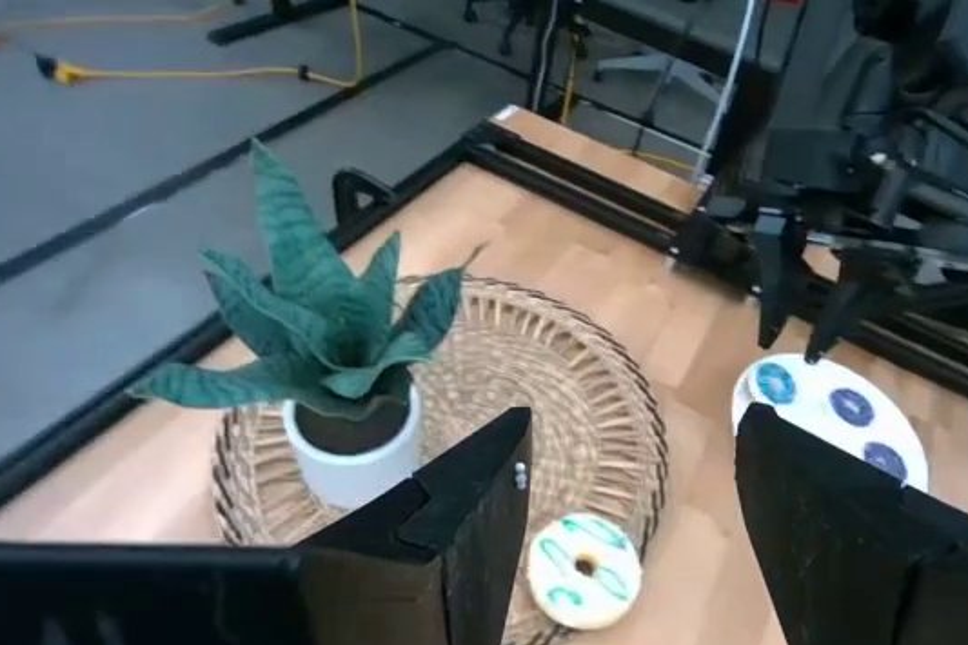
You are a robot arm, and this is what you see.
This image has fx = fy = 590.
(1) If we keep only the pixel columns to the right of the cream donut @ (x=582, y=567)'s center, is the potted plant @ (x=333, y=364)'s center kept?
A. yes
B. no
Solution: B
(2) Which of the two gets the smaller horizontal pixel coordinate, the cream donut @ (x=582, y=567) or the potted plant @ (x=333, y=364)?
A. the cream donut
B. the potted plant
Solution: B
